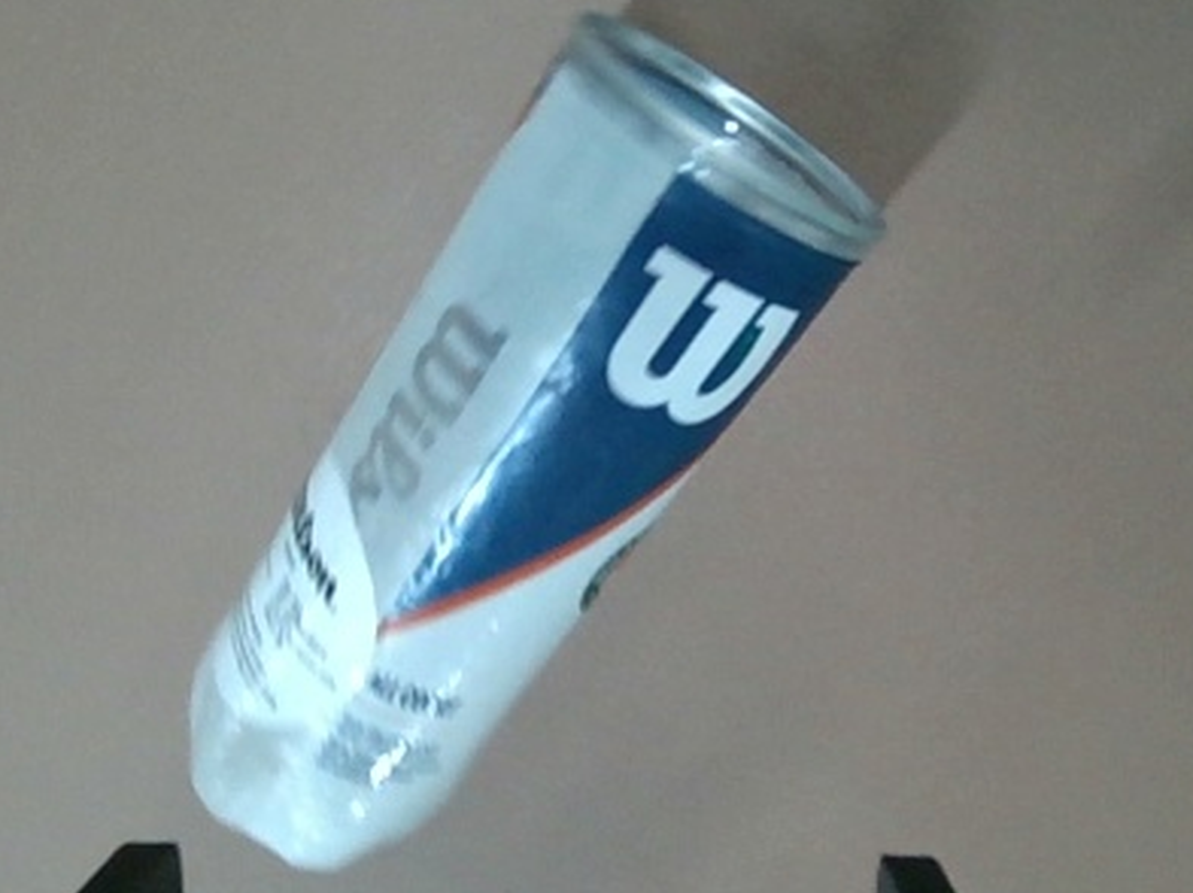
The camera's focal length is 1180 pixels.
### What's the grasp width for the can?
About 2.7 in.

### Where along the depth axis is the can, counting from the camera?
About 8.5 in.

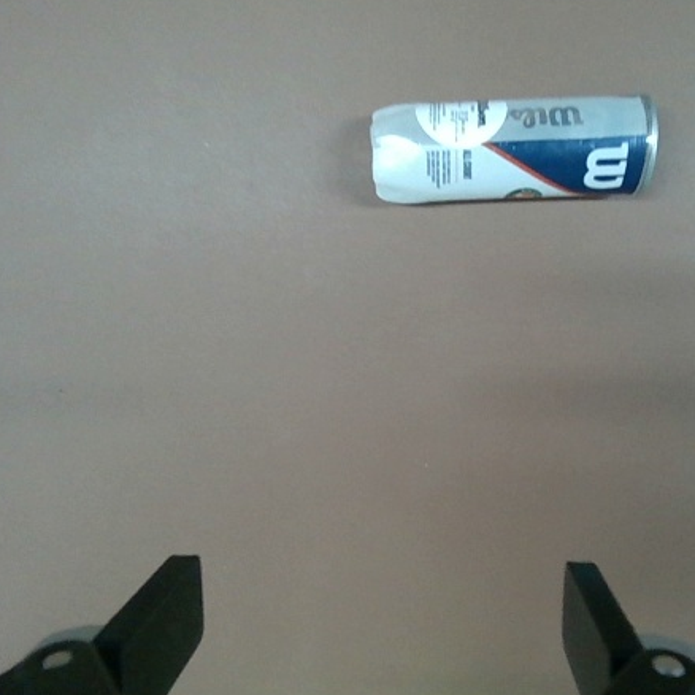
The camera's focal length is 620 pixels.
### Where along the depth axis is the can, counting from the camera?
About 17.9 in.

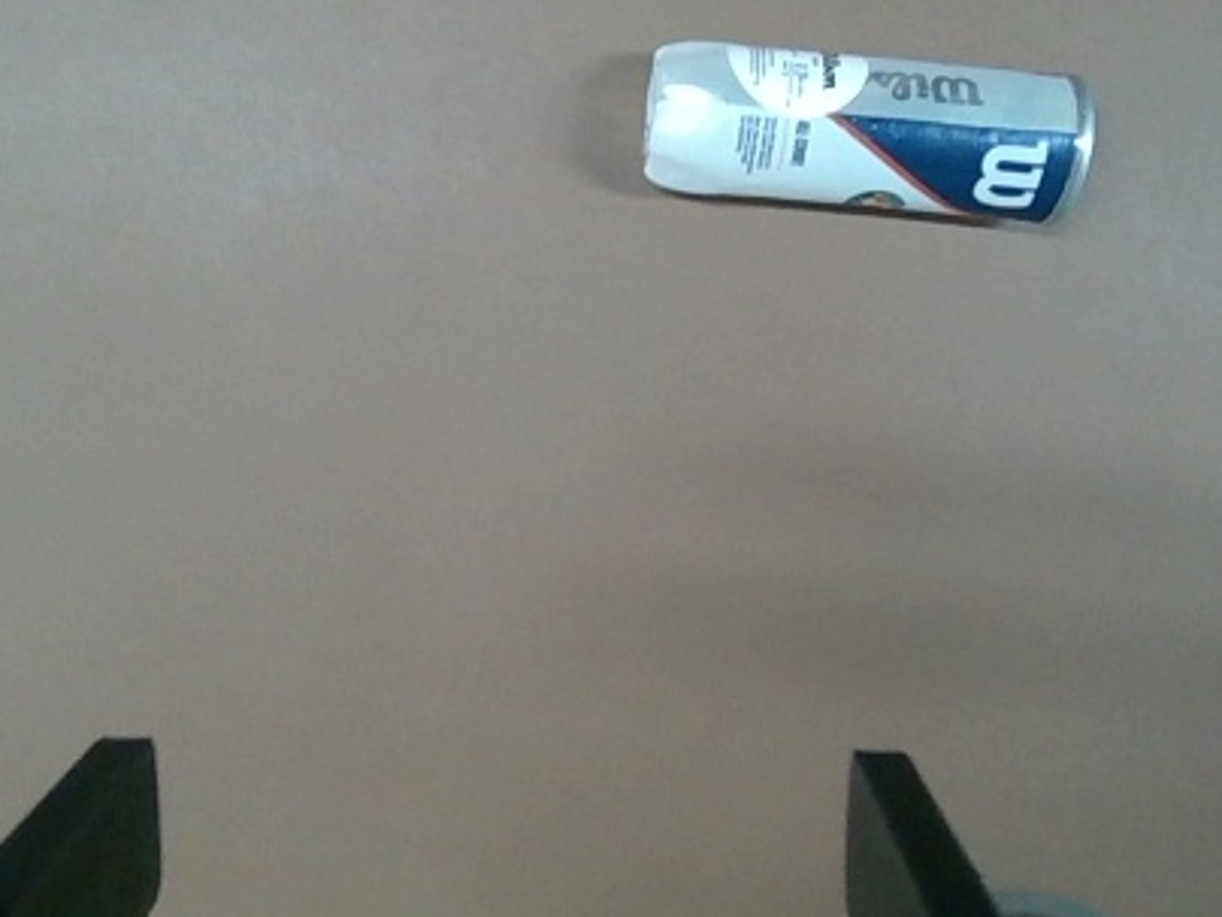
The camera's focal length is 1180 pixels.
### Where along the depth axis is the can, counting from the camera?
About 22.2 in.

